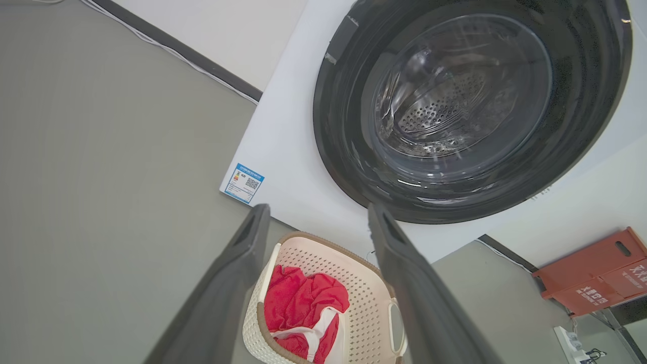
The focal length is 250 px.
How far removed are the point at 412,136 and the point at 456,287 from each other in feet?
2.328

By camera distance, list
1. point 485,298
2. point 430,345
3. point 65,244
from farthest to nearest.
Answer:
point 485,298, point 65,244, point 430,345

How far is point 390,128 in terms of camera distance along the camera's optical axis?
0.507 metres

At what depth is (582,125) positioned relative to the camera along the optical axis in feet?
1.282

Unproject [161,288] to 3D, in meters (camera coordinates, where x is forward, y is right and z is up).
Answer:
(0.454, -0.304, -0.214)

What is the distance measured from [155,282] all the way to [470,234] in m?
0.703

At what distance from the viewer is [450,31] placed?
0.372m

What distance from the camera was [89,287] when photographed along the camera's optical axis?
396 millimetres

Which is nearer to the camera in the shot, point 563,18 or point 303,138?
point 563,18

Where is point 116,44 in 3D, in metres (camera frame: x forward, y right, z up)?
(0.804, -0.703, 0.447)

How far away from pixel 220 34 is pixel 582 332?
223.9 cm

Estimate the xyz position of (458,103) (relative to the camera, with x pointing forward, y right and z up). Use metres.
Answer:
(0.468, 0.260, 0.137)

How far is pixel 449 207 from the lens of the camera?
0.544m

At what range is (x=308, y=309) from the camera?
0.509m

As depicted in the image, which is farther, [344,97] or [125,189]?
[125,189]

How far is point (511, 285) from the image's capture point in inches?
44.90

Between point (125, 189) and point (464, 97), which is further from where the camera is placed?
point (125, 189)

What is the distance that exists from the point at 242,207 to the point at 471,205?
55.5 cm

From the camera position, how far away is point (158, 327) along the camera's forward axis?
0.411 metres

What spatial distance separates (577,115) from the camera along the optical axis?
387mm

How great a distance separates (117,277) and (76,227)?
12.6cm

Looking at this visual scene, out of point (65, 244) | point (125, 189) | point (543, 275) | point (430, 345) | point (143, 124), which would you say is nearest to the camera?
point (430, 345)

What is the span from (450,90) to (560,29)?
169 millimetres
